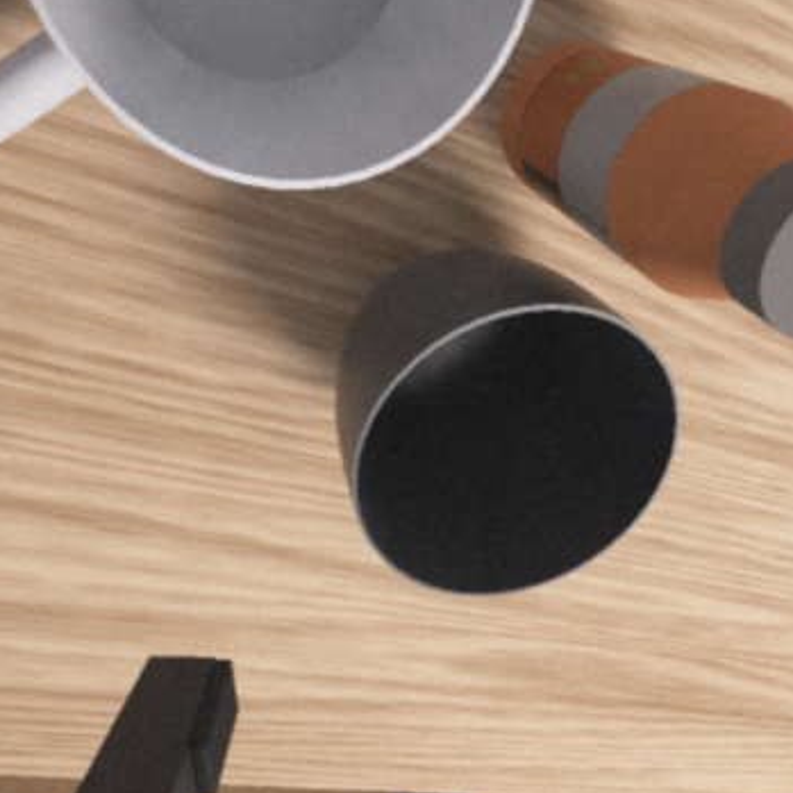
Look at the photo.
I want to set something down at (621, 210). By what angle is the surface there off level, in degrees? Roughly 89 degrees
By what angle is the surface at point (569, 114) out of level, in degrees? Roughly 90 degrees
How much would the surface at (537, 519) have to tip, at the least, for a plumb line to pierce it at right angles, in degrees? Roughly 86 degrees
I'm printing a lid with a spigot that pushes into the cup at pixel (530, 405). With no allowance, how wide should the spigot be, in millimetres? Roughly 83 mm
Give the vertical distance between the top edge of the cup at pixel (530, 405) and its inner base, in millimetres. Roughly 71 mm
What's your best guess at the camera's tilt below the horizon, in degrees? Roughly 58 degrees
